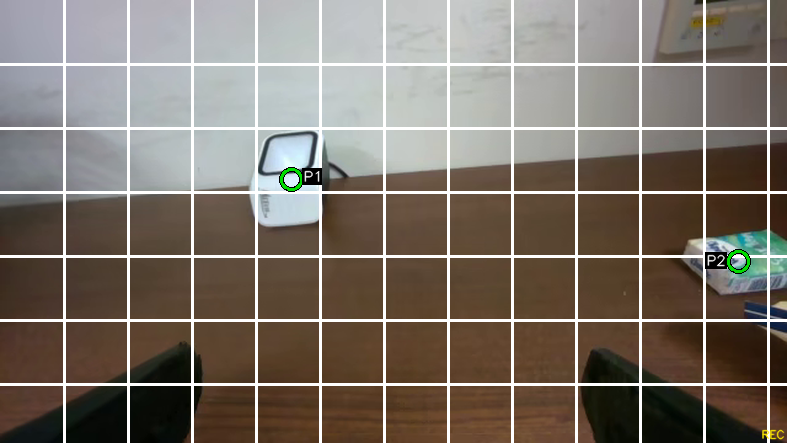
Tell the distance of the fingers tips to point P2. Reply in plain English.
Close to 36.8 cm.
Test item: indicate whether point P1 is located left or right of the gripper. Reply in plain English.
Left, I think.
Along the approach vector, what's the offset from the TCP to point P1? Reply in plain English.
Approximately 39.7 cm.
